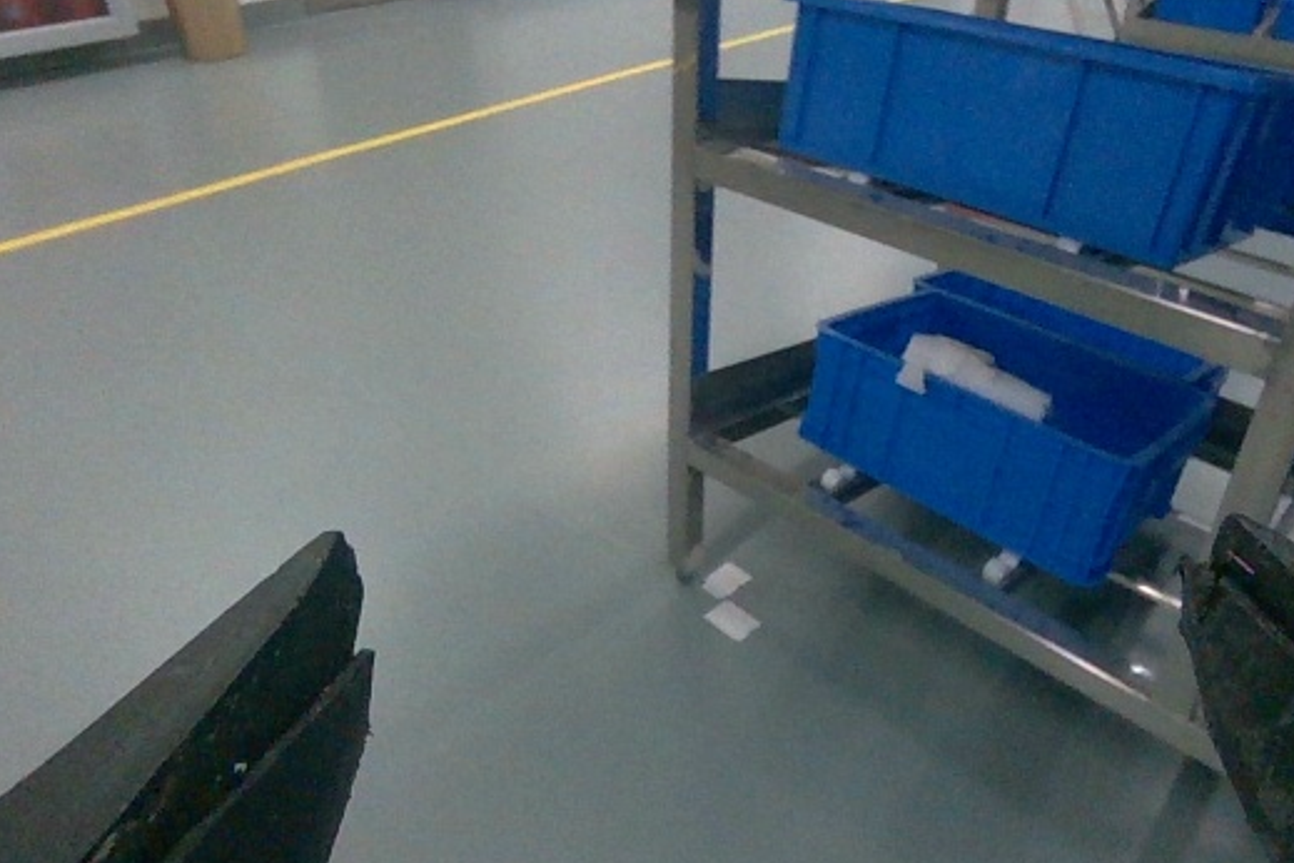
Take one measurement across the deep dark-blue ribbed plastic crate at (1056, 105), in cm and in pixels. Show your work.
Actual size ≈ 17.1 cm
Edges: (1035, 224), (1070, 35)
Apparent size = √((1070 − 1035)² + (224 − 35)²) = 192 px
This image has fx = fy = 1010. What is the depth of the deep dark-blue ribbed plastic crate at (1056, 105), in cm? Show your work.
Distance from the camera = focal length × actual size ÷ apparent size = 1010 × 17.1 ÷ 192 = 90.0 cm
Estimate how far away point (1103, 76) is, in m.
0.876
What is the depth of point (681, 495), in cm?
141.6
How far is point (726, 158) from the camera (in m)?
1.115
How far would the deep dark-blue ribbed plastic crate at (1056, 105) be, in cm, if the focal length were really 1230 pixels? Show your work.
Distance from the camera = focal length × actual size ÷ apparent size = 1230 × 17.1 ÷ 192 = 109.5 cm
